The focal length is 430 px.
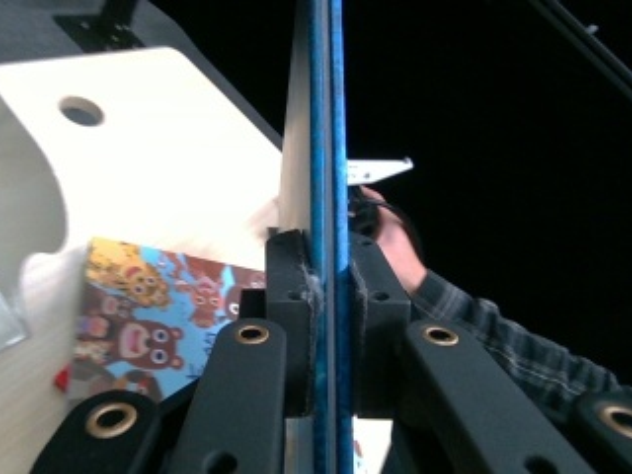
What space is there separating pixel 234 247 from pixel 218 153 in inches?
6.28

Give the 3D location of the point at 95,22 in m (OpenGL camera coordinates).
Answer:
(-0.874, 0.853, -1.625)

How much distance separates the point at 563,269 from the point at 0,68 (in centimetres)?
135.9

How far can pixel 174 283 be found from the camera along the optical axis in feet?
1.274

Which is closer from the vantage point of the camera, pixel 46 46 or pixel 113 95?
pixel 113 95

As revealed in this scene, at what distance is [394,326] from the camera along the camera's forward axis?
3.09 inches

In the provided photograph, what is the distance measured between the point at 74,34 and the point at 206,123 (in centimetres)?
135.2

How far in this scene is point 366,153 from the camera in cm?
140.0

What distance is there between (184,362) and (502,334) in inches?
13.95

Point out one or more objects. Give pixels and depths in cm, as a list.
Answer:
- blue book (326, 149): 9.6 cm

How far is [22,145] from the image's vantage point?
0.740 ft

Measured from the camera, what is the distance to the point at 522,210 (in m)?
1.251

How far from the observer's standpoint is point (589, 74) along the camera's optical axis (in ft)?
3.470

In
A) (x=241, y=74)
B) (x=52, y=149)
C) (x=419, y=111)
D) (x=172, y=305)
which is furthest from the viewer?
(x=241, y=74)

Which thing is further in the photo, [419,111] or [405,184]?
[405,184]

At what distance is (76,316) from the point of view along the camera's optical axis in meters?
0.345

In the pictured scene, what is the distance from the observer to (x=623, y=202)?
3.730ft

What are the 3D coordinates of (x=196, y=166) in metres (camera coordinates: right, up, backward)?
(-0.155, 0.091, -0.545)
